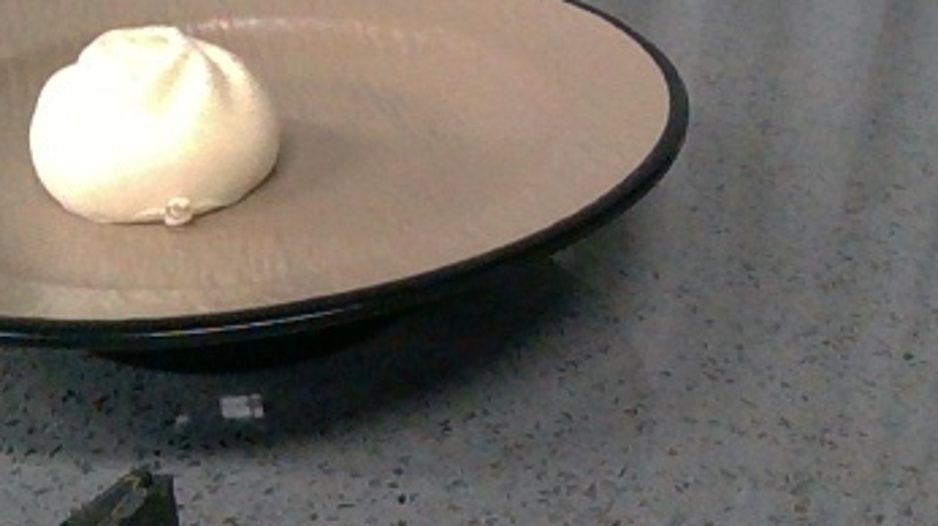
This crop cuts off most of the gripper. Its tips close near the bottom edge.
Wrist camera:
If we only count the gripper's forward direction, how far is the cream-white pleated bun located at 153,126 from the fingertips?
14.7 centimeters.
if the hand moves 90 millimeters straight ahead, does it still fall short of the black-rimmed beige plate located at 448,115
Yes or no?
Yes.
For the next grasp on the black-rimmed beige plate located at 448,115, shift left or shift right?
Left.
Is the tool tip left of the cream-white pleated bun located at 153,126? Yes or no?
No.
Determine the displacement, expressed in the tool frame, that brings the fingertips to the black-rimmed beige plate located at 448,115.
2.5 centimeters left, then 4.7 centimeters down, then 21.0 centimeters forward.
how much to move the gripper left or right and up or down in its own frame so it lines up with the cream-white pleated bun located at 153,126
8.7 centimeters left, then 2.4 centimeters down.
